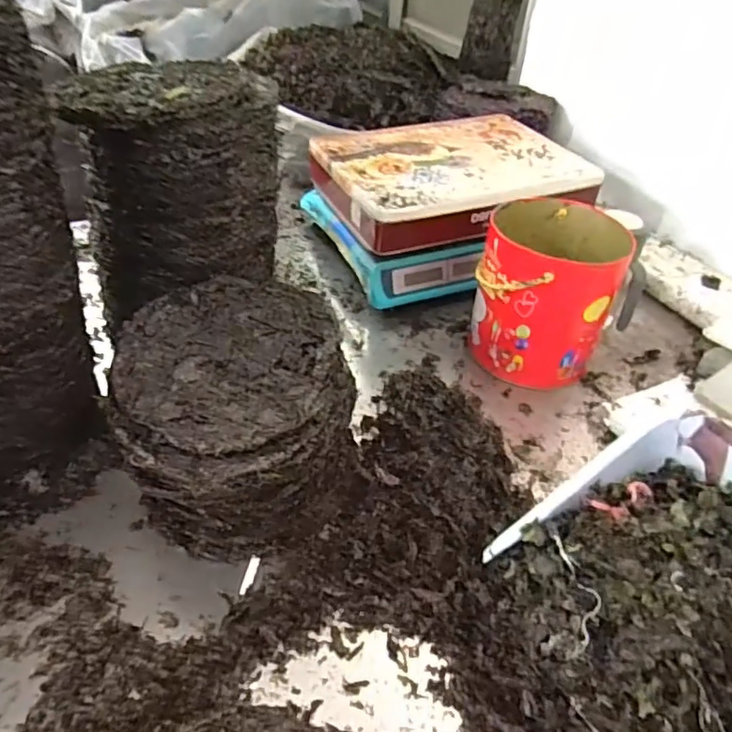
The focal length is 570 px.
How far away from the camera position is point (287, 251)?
0.955 metres

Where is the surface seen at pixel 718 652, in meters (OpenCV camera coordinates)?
(0.266, 0.216, 0.433)

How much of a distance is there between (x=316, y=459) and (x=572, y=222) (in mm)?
449

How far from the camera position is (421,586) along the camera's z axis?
50.6 centimetres

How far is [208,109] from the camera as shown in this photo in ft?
1.786

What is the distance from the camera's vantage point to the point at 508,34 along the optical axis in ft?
3.979

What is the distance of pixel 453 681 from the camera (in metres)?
0.461

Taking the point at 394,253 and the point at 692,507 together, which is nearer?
the point at 692,507

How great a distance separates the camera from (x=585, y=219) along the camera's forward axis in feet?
2.392

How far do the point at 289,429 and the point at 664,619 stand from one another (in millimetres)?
325

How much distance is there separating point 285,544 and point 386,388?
25.0 cm

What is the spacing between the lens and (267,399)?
1.547 feet

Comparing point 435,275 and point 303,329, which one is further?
point 435,275

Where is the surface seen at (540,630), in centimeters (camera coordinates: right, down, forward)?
(14.3, 21.7, 47.2)

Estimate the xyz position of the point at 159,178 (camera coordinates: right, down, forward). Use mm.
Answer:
(-201, -183, 560)

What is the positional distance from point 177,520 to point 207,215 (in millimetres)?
305

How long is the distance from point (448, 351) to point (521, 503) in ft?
0.832

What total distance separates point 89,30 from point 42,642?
1.329 m

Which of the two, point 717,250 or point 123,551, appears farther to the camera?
point 717,250

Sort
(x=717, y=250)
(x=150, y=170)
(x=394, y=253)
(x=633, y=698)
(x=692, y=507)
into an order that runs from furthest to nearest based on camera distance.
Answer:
(x=717, y=250)
(x=394, y=253)
(x=150, y=170)
(x=692, y=507)
(x=633, y=698)

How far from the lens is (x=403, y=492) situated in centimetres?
57.9

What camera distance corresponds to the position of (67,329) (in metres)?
0.578

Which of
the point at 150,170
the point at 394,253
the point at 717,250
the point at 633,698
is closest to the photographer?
the point at 633,698
